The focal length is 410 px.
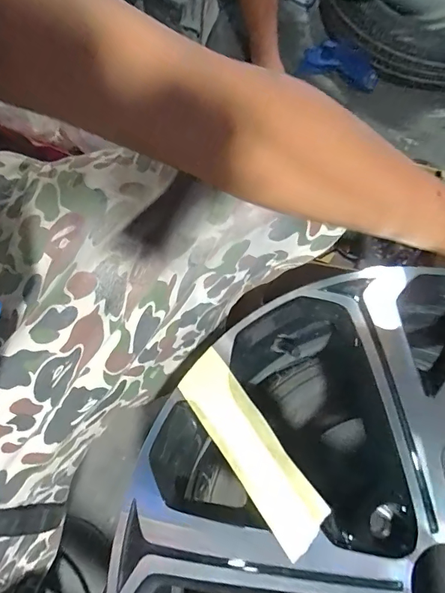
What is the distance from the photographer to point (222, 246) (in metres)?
0.34

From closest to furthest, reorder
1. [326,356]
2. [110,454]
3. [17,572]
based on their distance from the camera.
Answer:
[17,572] < [326,356] < [110,454]

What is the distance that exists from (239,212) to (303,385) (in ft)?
1.16

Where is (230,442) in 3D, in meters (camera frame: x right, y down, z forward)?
(0.006, 0.124, 0.354)

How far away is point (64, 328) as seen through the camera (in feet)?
1.05

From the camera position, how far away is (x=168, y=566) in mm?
329

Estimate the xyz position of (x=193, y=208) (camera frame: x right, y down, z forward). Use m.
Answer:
(-0.022, -0.068, 0.311)

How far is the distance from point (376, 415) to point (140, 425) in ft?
1.28

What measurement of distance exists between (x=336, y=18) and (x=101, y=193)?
1133 millimetres

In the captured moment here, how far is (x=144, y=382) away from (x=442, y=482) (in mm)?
284

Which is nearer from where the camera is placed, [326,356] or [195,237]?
[195,237]

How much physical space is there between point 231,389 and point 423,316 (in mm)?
222

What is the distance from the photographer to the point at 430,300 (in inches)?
16.70

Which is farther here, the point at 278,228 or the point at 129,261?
the point at 278,228

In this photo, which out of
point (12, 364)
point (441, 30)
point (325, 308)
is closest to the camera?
point (12, 364)

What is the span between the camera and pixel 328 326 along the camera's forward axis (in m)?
0.44

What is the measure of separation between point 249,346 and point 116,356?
137mm

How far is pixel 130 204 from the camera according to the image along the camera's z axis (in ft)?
1.07

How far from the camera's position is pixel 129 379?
390 millimetres

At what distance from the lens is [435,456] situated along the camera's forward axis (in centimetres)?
36.5

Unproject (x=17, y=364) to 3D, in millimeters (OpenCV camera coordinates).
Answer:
(-160, 53, 315)

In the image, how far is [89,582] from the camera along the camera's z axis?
633 millimetres

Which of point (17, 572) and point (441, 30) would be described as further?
point (441, 30)
